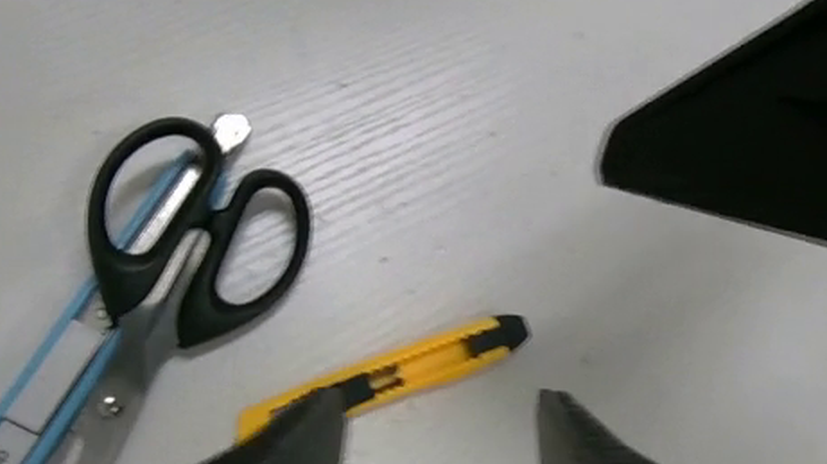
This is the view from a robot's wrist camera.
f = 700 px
If the scissors were pushed directly toward the centre of the photo, which way would it move in the image, right or left? Answer in JSON.
Answer: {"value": "right"}
If a rail moved the gripper sideways until it reached the scissors, would it carry the gripper right or left in the camera image? Answer in JSON.
Answer: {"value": "left"}
